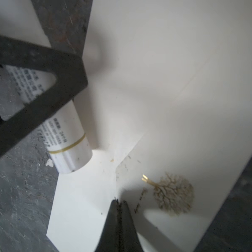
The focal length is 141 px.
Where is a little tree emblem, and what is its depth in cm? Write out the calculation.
Pixel: (174, 196)
Edge pixels: (166, 172), (170, 215)
Span in pixels = sqrt((170 - 166)^2 + (215 - 172)^2) = 43 px
Physical span: about 2.4 cm
Distance = focal length * physical span / span in pixels = 141 * 2.4 / 43 = 7.9 cm
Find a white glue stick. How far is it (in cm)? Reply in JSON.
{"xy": [67, 139], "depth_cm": 8.1}
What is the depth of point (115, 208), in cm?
8.4
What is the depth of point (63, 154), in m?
0.083
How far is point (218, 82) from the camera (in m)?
0.062
